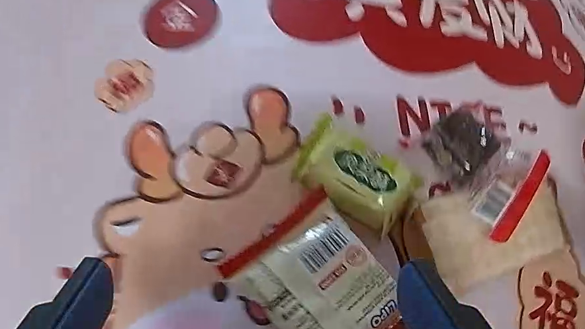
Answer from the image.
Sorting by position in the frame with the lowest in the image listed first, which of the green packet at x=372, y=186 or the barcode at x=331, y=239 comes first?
the barcode
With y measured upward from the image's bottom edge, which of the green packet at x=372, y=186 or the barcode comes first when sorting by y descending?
the green packet
